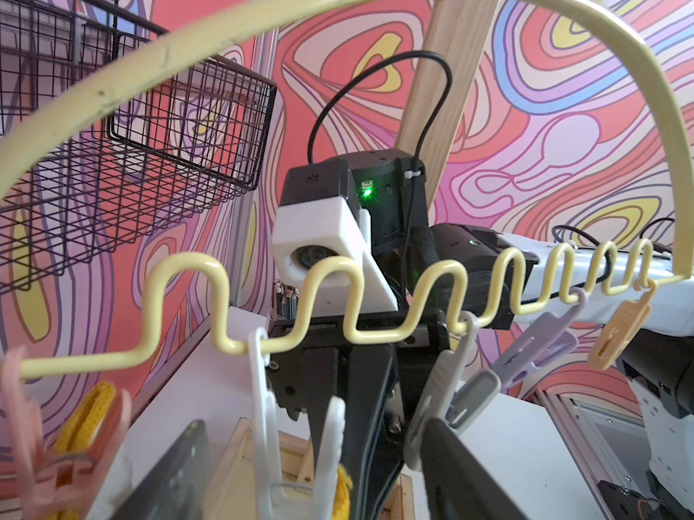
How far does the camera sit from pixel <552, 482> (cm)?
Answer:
Roughly 60.2 cm.
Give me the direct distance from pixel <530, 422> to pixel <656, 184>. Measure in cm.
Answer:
Roughly 46.2 cm.
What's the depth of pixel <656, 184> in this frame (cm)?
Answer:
Roughly 65.6 cm.
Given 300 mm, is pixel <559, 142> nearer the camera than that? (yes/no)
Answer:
No.
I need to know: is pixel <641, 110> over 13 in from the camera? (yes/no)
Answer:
Yes.
